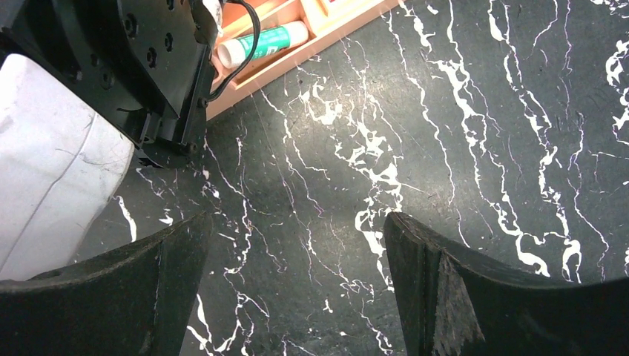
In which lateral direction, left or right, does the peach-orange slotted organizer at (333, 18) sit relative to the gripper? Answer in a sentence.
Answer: Pretty sure it's right.
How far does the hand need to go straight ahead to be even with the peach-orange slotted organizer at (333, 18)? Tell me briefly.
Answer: Around 19.3 centimetres to go.
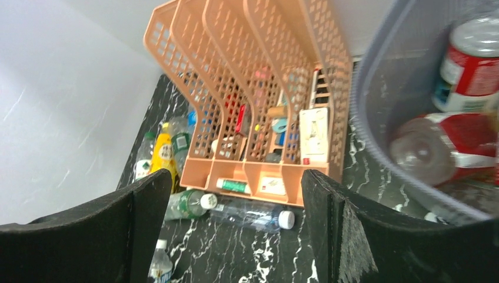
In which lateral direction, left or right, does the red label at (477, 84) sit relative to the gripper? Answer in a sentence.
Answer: Pretty sure it's right.
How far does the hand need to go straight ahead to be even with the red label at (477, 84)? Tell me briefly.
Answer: Around 13.2 centimetres to go.
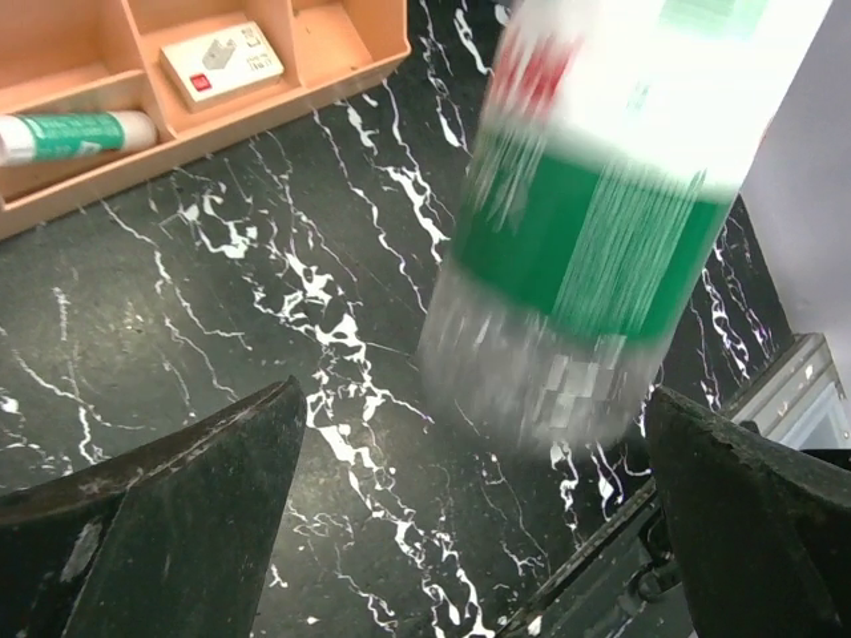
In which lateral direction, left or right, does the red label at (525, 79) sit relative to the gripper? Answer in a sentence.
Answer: Pretty sure it's right.
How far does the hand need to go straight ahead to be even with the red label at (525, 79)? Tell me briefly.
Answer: Around 3.4 centimetres to go.
